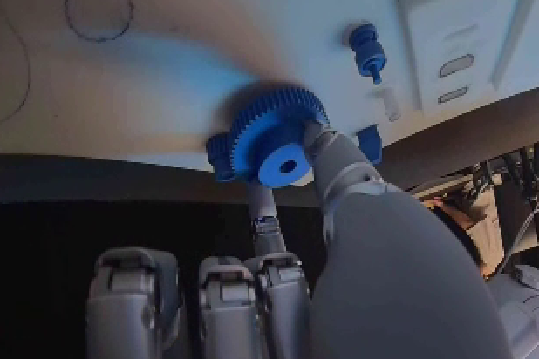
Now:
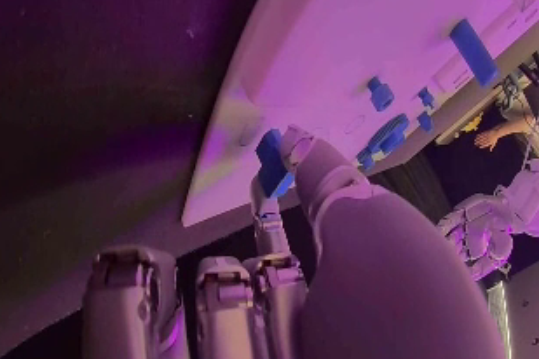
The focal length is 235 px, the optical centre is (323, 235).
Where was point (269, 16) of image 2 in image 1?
out of view
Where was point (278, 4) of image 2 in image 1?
out of view
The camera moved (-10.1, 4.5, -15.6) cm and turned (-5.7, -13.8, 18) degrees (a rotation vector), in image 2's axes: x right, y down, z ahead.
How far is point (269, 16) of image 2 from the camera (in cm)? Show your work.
In image 1: out of view, so can't triangulate
Depth by eye ~ 6.8 cm
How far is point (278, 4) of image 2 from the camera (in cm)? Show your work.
In image 1: out of view, so can't triangulate
Depth by eye ~ 6.5 cm
